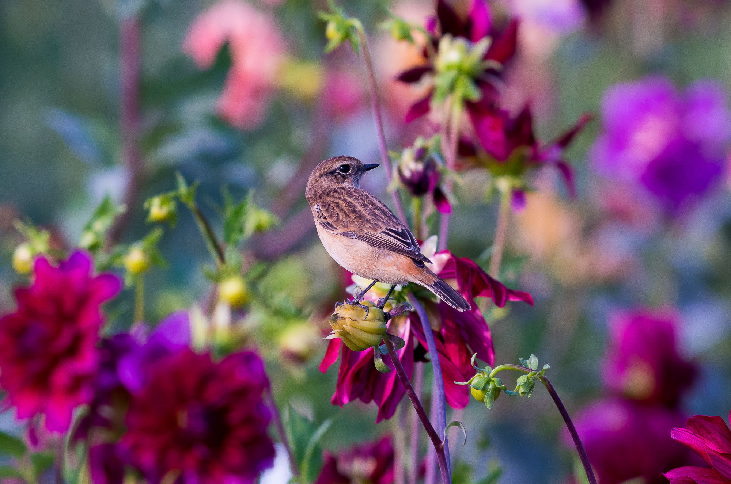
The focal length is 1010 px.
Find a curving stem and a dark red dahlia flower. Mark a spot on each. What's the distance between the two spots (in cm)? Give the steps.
Curving stem: at (438, 371), depth: about 52.8 cm
Dark red dahlia flower: at (446, 338), depth: about 60.2 cm
Offset across the image: about 1.4 cm
Depth offset = 60.2 - 52.8 = 7.4 cm
Distance = sqrt(offset across the image^2 + depth offset^2) = sqrt(1.4^2 + 7.4^2) = 7.5 cm
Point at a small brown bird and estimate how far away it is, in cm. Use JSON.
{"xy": [367, 231], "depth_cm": 54.7}
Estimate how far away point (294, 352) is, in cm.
82.7
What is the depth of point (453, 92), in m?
0.708
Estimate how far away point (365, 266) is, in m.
0.538
